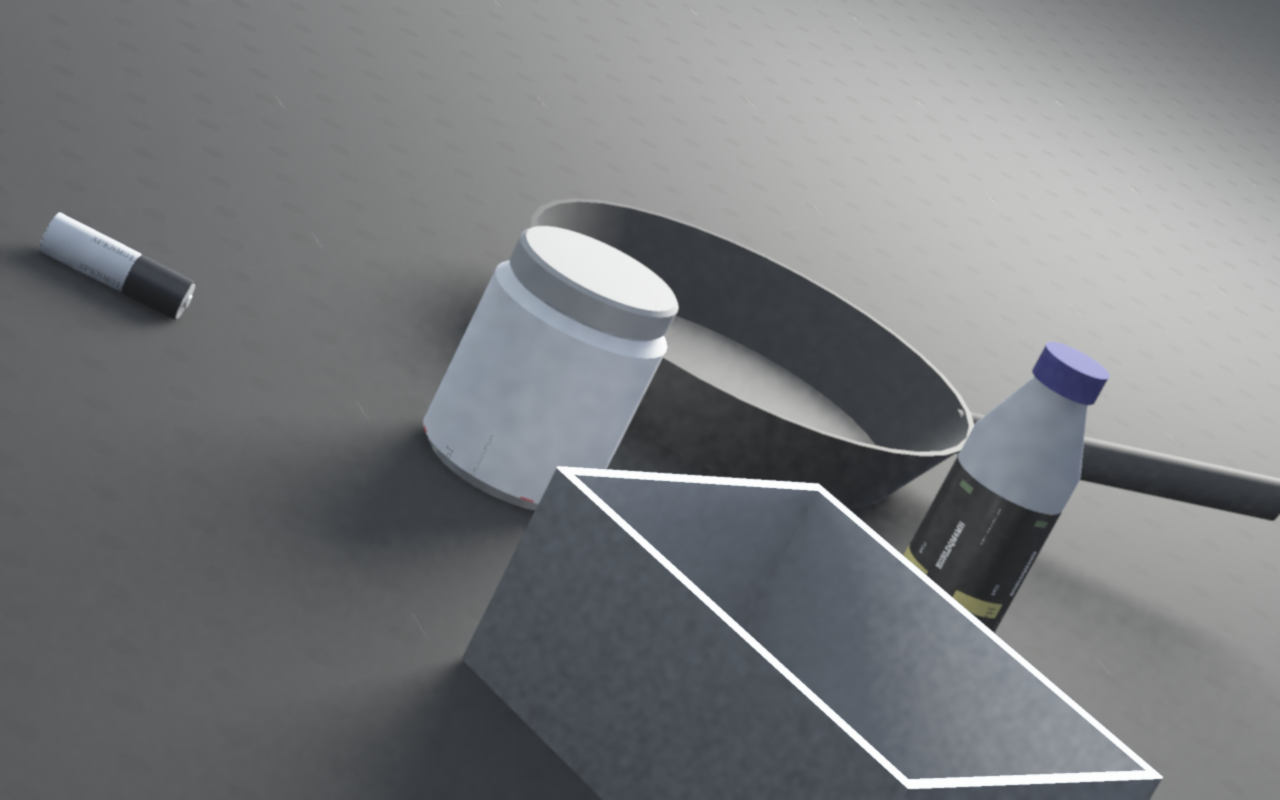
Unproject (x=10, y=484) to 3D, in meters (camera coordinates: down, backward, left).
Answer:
(0.030, -1.202, 0.227)

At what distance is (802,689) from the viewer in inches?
44.58

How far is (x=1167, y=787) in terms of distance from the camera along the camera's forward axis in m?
1.45

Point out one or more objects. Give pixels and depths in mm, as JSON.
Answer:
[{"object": "pan", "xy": [824, 380], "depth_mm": 1713}, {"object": "battery", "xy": [117, 266], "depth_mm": 1404}]

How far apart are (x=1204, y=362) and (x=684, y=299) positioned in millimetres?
543

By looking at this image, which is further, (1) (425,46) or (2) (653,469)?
(1) (425,46)

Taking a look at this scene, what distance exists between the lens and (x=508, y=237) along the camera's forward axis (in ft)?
5.65

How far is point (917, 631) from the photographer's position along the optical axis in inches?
50.52

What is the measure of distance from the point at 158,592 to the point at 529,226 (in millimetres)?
608

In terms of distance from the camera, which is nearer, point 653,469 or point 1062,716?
point 1062,716

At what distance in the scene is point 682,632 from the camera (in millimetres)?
1169

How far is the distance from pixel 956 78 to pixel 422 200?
95.4 centimetres

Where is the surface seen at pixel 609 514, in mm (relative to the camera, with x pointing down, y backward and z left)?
(41, -1196, 11)

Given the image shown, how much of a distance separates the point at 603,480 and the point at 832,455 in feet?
1.05

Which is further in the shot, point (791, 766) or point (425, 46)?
point (425, 46)

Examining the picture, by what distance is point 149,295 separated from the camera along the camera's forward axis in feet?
4.61

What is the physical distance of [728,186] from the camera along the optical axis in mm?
2003

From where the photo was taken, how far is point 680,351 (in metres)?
1.67
